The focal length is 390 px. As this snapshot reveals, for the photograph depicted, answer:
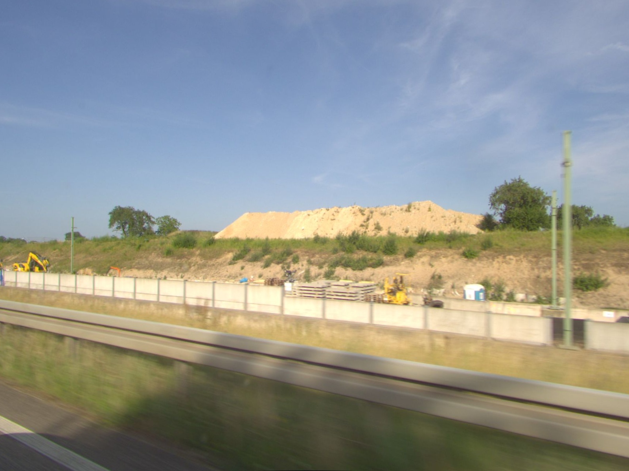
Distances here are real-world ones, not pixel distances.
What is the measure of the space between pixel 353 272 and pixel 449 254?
37.4 feet

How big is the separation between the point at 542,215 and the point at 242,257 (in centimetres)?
4633

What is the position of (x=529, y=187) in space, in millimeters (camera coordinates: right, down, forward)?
(34389, -7406, 62959)

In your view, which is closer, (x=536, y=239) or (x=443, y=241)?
(x=536, y=239)

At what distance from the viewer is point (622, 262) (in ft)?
118

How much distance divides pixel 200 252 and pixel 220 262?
25.1 ft

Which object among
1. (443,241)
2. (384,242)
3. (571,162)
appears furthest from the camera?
(384,242)

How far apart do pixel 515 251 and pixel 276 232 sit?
44.2 metres

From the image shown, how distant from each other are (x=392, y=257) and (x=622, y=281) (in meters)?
22.3

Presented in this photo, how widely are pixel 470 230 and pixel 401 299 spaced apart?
34196 millimetres

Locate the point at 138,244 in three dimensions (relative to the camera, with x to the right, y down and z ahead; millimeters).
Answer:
(-31724, 1518, 68703)

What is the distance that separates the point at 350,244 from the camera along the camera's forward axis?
52.9 meters

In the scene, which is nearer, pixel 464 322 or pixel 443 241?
pixel 464 322

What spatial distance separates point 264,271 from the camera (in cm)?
5410

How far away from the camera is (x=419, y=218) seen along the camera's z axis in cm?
6547

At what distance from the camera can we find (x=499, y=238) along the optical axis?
151 ft

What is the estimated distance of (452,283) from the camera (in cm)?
4068

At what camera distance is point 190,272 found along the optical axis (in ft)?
196

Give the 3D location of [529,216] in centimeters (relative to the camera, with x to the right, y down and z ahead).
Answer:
(3241, -266, 5916)

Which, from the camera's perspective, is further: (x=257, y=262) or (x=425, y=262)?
(x=257, y=262)

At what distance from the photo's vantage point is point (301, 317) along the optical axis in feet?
64.8

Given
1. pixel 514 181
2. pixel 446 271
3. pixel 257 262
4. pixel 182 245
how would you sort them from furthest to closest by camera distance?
pixel 182 245 > pixel 514 181 > pixel 257 262 > pixel 446 271

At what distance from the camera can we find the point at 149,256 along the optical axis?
65420mm
